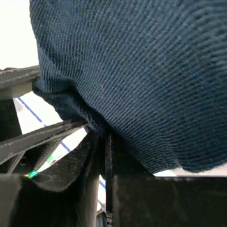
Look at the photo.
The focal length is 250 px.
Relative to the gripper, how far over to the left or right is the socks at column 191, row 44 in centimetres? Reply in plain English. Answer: The left-right offset of the socks at column 191, row 44 with respect to the end effector is 2.8cm to the right.
